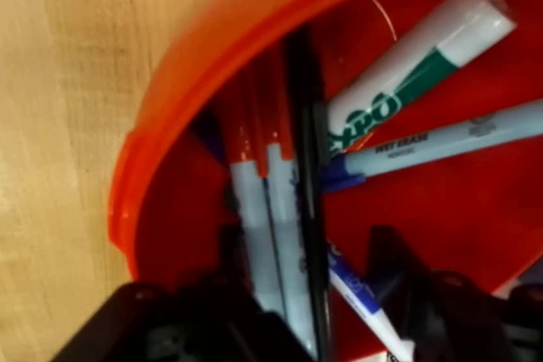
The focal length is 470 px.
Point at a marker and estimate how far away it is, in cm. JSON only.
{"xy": [469, 24], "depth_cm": 11.2}
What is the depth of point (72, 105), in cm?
17.6
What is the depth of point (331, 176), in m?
0.15
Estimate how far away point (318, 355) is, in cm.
15.0
